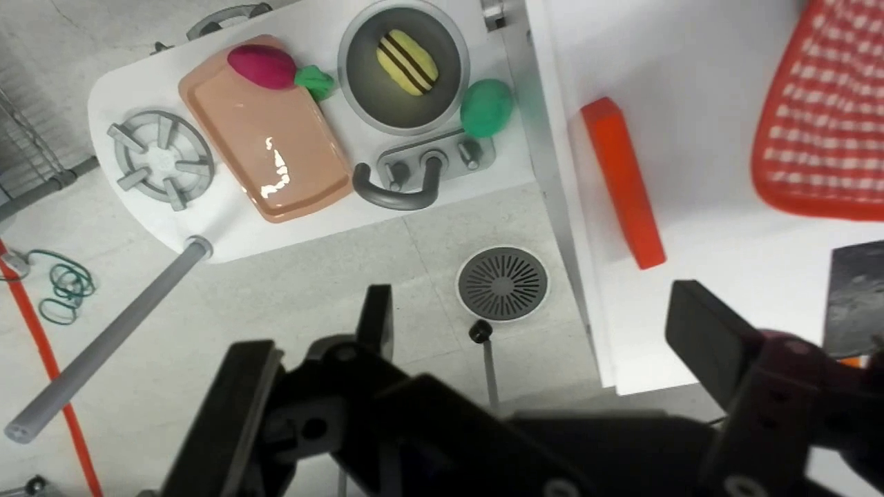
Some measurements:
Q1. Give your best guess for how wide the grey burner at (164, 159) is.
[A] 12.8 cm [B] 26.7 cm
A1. A

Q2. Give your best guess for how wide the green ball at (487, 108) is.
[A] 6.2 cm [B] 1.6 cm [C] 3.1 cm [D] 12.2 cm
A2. A

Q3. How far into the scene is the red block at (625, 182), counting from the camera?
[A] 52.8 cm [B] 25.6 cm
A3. B

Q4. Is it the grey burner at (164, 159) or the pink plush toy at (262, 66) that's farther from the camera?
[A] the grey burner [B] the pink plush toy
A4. A

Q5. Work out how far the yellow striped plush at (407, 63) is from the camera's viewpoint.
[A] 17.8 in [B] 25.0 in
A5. B

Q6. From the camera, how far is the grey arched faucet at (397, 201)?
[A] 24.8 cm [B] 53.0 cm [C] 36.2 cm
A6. B

